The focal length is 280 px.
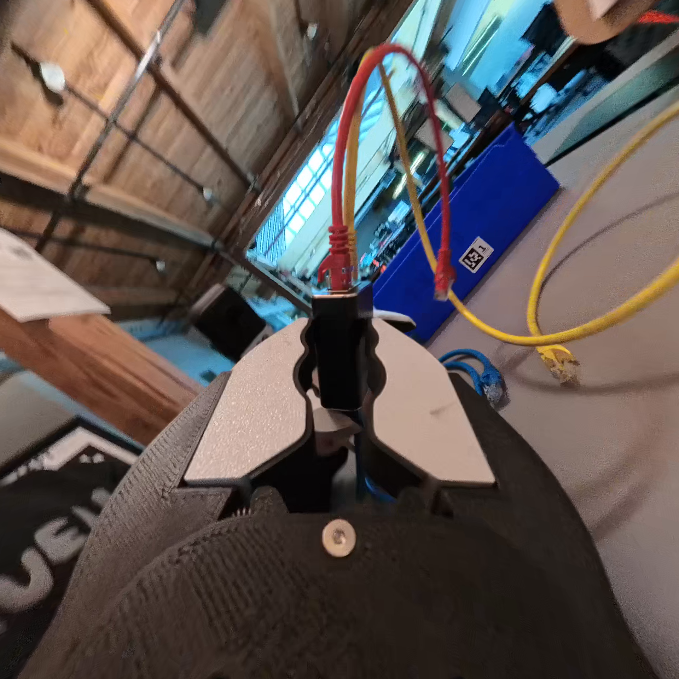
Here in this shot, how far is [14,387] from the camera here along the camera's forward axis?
2793 mm

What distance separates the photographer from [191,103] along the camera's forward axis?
2.810 meters

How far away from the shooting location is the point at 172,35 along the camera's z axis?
2.543m

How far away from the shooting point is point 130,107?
263.5 cm

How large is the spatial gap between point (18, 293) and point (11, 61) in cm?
231.9

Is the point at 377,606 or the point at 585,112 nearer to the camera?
the point at 377,606

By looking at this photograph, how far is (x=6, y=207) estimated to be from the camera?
90.88 inches

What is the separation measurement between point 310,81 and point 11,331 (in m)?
5.829

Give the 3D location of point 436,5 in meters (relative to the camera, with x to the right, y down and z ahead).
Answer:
(1.654, -5.684, 4.853)

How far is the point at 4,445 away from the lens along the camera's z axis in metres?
2.429

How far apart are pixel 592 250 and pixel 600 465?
18.9 centimetres

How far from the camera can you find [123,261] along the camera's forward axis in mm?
3798

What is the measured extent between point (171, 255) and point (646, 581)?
5518 mm

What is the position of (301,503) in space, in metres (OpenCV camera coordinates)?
(-0.044, 0.192, 0.333)

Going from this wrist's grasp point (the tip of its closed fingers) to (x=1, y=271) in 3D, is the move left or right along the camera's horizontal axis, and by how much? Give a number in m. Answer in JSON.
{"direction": "left", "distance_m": 0.964}

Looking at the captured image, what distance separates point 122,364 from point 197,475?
3.140 feet

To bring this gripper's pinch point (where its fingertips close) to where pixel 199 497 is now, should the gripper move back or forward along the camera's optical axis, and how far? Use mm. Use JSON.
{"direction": "back", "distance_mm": 85}

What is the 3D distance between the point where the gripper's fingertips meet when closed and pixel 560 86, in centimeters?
245.0

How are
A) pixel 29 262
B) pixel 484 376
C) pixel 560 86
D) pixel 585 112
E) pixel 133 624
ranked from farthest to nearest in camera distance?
pixel 560 86, pixel 29 262, pixel 585 112, pixel 484 376, pixel 133 624

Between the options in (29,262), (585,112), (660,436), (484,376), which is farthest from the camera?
(29,262)

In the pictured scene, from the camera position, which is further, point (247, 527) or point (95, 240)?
point (95, 240)

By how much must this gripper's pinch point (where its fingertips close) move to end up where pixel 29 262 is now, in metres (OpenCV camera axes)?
(-0.997, -0.241, 0.773)

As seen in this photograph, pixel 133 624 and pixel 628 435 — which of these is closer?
pixel 133 624

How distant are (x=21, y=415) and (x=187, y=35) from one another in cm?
385.3

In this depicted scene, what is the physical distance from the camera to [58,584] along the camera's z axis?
284 mm

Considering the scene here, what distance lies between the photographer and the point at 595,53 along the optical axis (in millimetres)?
1424

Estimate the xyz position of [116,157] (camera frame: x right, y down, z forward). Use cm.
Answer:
(-221.3, -180.3, 282.3)
